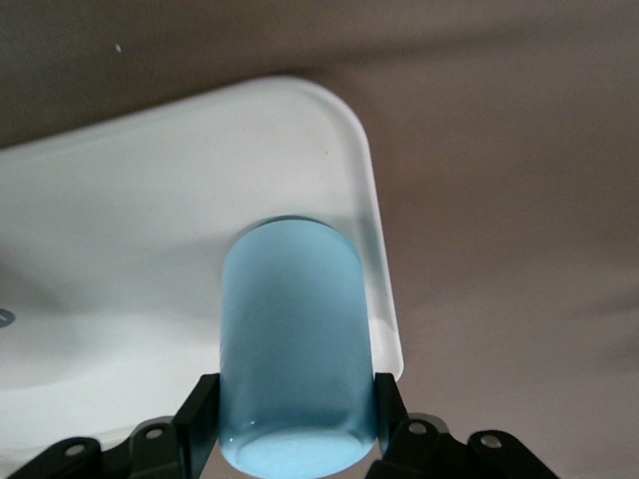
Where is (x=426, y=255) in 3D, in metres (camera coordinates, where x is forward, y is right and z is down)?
(0.206, 0.055, 0.006)

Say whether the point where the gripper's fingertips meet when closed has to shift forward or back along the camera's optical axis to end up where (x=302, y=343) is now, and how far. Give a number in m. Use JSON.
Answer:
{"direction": "back", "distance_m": 0.028}

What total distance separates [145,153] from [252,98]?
1.87 inches

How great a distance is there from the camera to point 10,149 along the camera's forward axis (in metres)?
0.14

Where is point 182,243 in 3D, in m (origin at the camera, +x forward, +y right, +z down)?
(0.179, -0.065, 0.000)

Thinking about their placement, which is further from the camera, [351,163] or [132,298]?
[132,298]

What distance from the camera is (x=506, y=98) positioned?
0.510 ft

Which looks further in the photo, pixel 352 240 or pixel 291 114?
pixel 352 240

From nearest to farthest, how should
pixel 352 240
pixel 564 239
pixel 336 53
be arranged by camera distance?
pixel 336 53
pixel 352 240
pixel 564 239

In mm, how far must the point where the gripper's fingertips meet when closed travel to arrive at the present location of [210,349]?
87

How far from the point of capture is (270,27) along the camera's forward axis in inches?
5.10

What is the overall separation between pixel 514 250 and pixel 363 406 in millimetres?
133

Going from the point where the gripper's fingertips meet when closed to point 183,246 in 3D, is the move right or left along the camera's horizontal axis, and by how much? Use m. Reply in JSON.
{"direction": "left", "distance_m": 0.055}

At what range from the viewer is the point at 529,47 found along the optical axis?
5.66 inches

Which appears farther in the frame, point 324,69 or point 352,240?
point 352,240

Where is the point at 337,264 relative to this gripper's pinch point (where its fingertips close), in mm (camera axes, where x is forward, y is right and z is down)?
(2, 17, -53)

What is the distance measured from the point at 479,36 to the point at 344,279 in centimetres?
10.5

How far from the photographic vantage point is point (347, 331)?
0.15 meters

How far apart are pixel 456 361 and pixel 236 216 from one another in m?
0.20

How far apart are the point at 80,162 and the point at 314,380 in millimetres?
121

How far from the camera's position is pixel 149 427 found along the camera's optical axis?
11.5 cm

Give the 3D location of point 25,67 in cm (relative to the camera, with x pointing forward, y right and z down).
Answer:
(12.8, -9.9, -5.9)

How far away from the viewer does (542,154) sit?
0.17 m

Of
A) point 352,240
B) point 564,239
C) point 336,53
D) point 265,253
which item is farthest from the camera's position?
point 564,239

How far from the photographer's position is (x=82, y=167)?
0.494 ft

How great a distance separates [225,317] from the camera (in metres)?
0.16

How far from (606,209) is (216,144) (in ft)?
0.65
